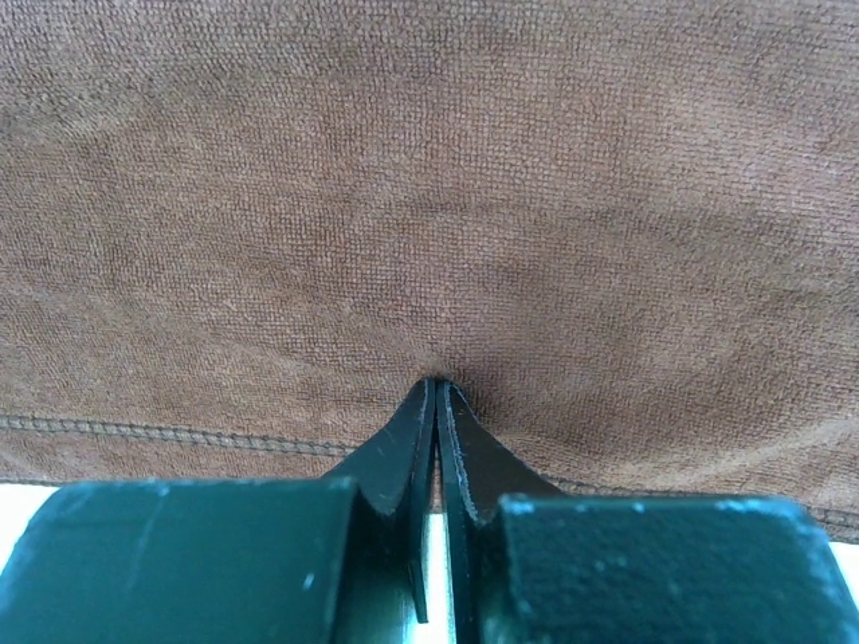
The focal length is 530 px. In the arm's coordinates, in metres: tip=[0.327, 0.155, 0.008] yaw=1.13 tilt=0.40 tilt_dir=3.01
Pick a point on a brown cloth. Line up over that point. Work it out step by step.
Brown cloth: at (278, 211)
Spot straight below the gripper: (435, 393)
Offset right in the picture: about -0.036 m
Offset up in the picture: about 0.053 m
Picture right, in the arm's axes = (cos(yaw), sin(yaw)) = (cos(1.13), sin(1.13)) = (0.427, 0.904)
Picture up, in the arm's axes = (-sin(yaw), cos(yaw)) = (-0.904, 0.427)
Move = offset right * picture right + offset up * picture up = -0.036 * (0.427, 0.904) + 0.053 * (-0.904, 0.427) = (-0.063, -0.010) m
Target = tip + move = (0.327, 0.155) + (-0.063, -0.010) = (0.264, 0.145) m
Distance to move = sqrt((-0.063)^2 + (-0.010)^2) = 0.064 m
Lined up before the move (within 0.02 m)? 0.064 >= 0.02, so no
